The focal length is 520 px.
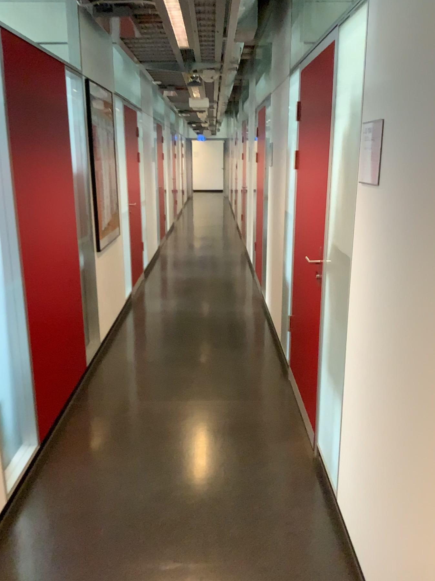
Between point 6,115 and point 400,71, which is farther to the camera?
point 6,115

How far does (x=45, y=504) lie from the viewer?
2.43m

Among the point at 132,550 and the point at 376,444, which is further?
the point at 132,550

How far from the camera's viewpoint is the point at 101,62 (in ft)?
14.4

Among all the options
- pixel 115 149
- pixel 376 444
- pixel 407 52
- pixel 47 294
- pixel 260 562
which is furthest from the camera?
pixel 115 149

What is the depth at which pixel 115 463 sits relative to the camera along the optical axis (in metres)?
2.76

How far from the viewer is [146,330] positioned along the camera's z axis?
4.83 m

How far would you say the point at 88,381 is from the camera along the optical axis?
12.4ft

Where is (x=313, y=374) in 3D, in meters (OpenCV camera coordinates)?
(0.59, 0.51, 3.16)

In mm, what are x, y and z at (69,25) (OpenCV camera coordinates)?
(-1078, -1928, 3745)

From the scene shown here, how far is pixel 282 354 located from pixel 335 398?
151cm

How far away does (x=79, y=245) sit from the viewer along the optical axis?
3.62m

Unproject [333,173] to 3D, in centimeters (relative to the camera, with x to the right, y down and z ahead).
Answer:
(53, -53, 235)

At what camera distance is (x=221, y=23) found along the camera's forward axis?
9.55 feet

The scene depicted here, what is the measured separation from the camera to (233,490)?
2546 mm

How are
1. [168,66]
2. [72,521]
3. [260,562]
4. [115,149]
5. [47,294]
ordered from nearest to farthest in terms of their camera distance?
1. [260,562]
2. [72,521]
3. [47,294]
4. [168,66]
5. [115,149]

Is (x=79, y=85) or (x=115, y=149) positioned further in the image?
(x=115, y=149)

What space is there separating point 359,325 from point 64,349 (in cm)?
206

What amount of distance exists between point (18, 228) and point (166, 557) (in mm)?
1653

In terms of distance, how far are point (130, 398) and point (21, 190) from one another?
1591 millimetres

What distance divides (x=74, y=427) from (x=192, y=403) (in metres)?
0.77

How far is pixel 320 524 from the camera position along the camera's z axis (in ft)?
7.59

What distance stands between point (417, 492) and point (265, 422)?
182 cm
